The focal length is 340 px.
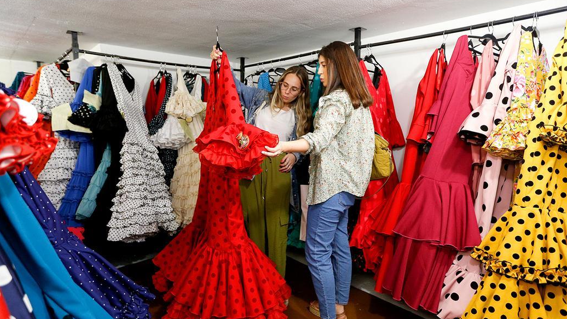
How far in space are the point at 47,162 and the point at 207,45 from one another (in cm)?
155

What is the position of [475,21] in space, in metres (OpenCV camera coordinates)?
(1.22, -0.88, 2.15)

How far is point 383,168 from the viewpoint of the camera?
2018 mm

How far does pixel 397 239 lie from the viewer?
2.06 m

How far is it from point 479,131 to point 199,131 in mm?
2043

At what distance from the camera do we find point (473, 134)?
5.64 feet

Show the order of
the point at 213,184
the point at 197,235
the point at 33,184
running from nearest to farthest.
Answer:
the point at 33,184, the point at 213,184, the point at 197,235

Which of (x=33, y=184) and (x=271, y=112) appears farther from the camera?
(x=271, y=112)

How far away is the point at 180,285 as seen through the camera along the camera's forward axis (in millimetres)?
1771

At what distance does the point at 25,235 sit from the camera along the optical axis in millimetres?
714

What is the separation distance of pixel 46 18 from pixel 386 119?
237 cm

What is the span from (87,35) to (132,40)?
33 centimetres

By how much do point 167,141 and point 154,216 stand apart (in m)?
0.61

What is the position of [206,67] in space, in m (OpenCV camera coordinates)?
(-0.75, -0.89, 3.25)

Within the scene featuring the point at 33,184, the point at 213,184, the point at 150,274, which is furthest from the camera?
the point at 150,274

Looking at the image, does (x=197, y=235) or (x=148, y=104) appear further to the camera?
(x=148, y=104)

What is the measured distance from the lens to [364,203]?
2.29m

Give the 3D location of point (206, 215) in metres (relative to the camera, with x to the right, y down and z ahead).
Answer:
(-0.48, 0.35, 2.10)

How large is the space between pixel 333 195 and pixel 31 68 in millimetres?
3268

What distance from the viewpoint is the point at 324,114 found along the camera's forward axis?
5.34ft

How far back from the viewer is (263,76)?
9.87ft

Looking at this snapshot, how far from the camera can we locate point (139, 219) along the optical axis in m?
2.32

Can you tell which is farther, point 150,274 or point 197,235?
point 150,274
